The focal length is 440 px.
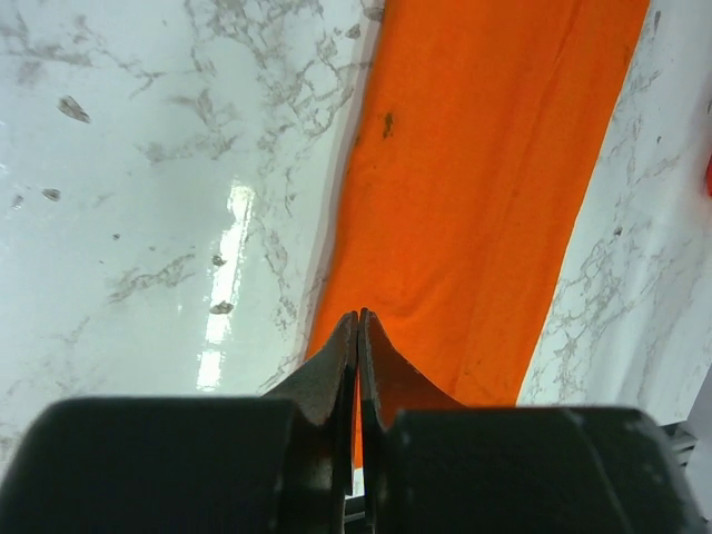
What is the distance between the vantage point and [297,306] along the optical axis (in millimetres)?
239

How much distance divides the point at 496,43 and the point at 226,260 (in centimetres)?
19.0

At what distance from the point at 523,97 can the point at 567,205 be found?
0.317 feet

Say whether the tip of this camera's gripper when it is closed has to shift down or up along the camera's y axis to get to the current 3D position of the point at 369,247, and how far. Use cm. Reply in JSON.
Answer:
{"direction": "up", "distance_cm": 3.0}

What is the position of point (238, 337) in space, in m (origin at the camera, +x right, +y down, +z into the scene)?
(-0.064, 0.036, 0.227)

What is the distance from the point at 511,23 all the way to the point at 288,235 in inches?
6.86

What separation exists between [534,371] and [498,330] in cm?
8.2

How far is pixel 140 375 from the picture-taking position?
207 millimetres

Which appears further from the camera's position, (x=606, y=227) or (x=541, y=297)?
(x=606, y=227)

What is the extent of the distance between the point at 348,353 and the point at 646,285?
1.445 ft

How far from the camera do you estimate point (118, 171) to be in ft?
0.581

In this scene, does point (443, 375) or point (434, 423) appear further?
point (443, 375)

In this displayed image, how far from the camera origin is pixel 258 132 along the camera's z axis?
0.201 metres

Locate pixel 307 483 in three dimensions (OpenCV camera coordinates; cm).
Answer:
(-0.6, 2.3, 4.6)

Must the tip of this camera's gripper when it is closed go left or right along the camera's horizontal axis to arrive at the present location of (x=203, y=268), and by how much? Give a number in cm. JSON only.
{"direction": "left", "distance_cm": 7.4}

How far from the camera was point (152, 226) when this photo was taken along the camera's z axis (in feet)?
0.623

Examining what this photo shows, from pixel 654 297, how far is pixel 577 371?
0.125m

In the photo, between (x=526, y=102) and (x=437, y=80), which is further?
(x=526, y=102)

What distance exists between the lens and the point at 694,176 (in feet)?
1.376

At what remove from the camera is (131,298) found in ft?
0.638

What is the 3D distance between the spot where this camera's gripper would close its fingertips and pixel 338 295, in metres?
0.094

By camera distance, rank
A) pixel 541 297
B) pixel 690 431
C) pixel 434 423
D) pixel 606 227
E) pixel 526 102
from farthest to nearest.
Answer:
pixel 690 431 > pixel 606 227 > pixel 541 297 > pixel 526 102 > pixel 434 423

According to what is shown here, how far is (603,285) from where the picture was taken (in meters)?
0.393

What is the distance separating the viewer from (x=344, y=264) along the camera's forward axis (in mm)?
239

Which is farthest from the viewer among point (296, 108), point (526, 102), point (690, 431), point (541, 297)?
point (690, 431)

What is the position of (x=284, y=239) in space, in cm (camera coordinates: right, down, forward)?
(-4.0, -1.5, 22.3)

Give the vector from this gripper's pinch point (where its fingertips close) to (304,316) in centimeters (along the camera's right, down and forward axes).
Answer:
(-3.1, 0.8, 9.4)
